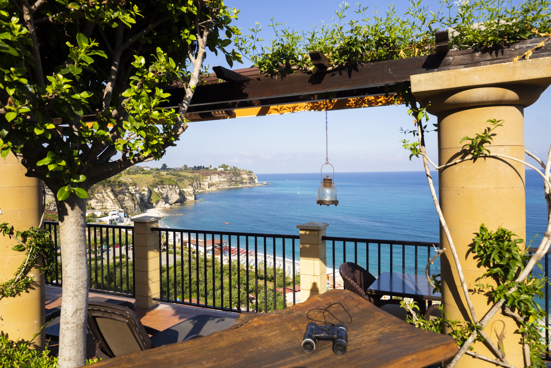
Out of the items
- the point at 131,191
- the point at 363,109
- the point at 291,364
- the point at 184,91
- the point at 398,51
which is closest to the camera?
the point at 291,364

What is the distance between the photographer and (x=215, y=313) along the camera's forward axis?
413cm

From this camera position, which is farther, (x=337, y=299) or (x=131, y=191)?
(x=131, y=191)

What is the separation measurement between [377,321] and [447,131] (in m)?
1.39

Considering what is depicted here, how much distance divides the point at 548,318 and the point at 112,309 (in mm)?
3335

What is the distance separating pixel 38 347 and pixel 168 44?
259 cm

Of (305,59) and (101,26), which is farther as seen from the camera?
(305,59)

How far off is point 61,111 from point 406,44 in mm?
2344

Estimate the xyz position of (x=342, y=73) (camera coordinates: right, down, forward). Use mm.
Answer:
(540, -893, 2625)

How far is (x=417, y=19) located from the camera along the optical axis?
238cm

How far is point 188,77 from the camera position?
240 centimetres

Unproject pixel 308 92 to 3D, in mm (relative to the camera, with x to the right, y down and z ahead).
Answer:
(283, -781, 2773)

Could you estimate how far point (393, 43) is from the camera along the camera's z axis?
2498mm

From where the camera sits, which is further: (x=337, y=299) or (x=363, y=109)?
(x=363, y=109)

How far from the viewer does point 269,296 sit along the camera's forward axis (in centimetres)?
2009

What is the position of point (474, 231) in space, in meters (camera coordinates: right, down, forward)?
(1.33, 0.32, 2.18)

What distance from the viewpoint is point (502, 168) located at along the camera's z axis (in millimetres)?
2123

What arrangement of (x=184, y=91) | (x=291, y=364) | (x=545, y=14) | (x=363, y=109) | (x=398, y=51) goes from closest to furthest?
(x=291, y=364) → (x=545, y=14) → (x=398, y=51) → (x=184, y=91) → (x=363, y=109)

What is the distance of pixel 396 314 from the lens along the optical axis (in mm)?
3252

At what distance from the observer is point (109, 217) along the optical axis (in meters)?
41.4

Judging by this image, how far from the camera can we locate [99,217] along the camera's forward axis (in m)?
42.4

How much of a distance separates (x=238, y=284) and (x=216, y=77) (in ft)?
8.75

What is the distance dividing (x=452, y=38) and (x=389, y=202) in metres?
73.5
